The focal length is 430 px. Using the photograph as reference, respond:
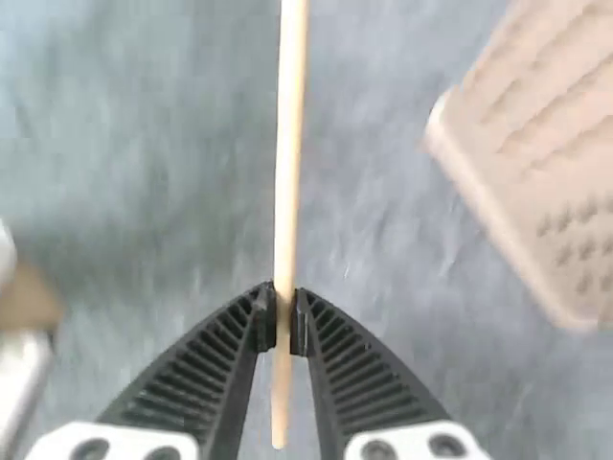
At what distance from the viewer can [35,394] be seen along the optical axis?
0.195 metres

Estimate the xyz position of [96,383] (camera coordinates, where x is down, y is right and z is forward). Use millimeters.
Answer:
(75, -107, 212)

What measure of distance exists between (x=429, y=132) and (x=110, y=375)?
0.695ft

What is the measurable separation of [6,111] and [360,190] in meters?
0.201

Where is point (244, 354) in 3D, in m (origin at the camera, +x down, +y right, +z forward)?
(0.029, -0.017, 0.101)

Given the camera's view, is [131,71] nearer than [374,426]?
No

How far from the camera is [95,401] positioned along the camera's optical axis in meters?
0.210

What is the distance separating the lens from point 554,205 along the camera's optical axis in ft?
0.629

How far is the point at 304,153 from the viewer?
0.244 m

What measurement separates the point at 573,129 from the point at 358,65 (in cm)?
13.4

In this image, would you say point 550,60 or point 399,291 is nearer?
point 550,60

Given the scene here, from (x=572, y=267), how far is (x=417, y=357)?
0.282ft

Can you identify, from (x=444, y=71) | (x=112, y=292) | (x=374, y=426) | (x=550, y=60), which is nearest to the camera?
(x=374, y=426)

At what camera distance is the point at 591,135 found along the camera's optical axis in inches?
6.15

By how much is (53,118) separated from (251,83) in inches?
4.35

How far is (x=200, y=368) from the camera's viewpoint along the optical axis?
95mm

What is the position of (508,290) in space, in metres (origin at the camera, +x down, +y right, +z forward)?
(0.033, 0.104, 0.235)

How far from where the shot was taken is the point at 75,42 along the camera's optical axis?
9.77 inches

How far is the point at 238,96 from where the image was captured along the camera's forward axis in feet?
0.815

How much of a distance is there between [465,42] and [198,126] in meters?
0.169

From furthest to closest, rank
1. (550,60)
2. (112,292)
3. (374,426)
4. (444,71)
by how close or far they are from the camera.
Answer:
(444,71) → (112,292) → (550,60) → (374,426)

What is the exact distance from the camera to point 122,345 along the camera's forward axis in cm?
21.6

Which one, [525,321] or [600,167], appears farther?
[525,321]
